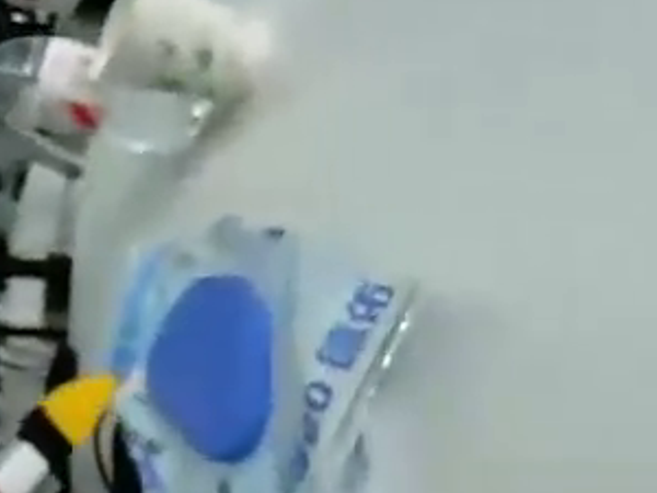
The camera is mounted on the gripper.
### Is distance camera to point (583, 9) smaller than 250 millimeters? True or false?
true

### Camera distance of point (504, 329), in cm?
12.1

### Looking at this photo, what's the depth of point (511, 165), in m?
0.128

